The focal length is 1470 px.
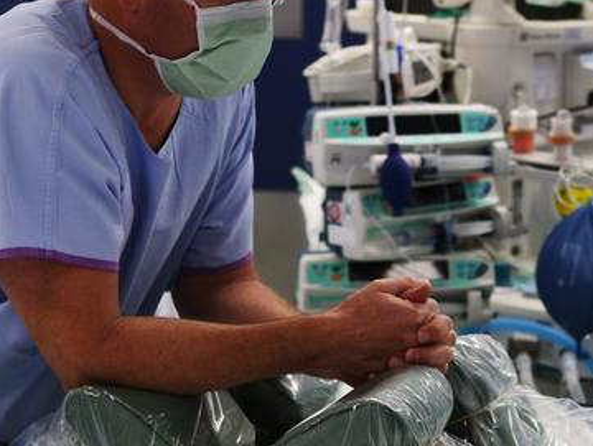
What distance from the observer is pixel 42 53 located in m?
1.72

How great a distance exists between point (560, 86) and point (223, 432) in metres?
1.70

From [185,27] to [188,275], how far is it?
0.45 m

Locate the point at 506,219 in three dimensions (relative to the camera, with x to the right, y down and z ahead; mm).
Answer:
(422, -7, 2946)

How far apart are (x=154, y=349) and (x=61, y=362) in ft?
0.35

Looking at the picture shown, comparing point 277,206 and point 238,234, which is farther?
point 277,206

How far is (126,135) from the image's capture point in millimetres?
1818

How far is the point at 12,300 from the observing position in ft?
5.53

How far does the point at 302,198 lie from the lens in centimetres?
344

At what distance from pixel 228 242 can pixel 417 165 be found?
768mm

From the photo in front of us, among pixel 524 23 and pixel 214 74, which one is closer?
pixel 214 74

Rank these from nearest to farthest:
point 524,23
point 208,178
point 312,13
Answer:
point 208,178 → point 524,23 → point 312,13

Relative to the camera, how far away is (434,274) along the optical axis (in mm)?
2871

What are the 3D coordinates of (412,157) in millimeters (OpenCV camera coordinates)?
(220, -125, 2776)

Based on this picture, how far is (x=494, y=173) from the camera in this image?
2.85 meters

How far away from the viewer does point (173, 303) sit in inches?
86.2

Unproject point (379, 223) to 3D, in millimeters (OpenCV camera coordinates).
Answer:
(160, 0, 2826)

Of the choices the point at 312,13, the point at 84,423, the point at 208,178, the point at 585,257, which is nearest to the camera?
the point at 84,423

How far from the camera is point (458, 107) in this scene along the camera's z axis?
286cm

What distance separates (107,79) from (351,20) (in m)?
1.57

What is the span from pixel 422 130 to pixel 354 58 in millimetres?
306

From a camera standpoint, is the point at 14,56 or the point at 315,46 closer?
the point at 14,56

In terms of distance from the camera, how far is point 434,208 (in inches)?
113
